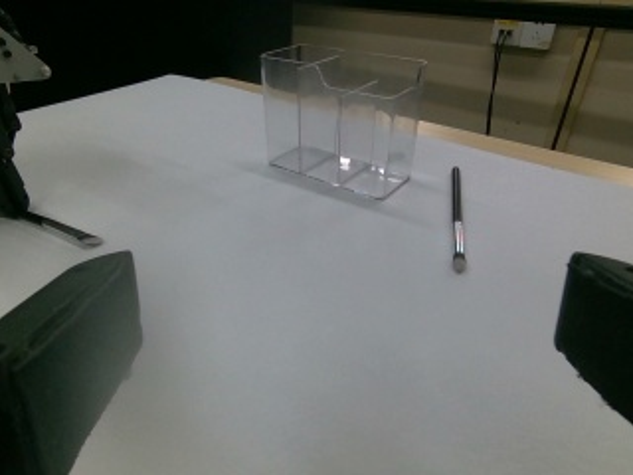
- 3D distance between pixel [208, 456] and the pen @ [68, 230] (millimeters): 210
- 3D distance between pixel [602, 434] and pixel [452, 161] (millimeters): 282
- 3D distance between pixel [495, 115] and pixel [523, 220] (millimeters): 1263
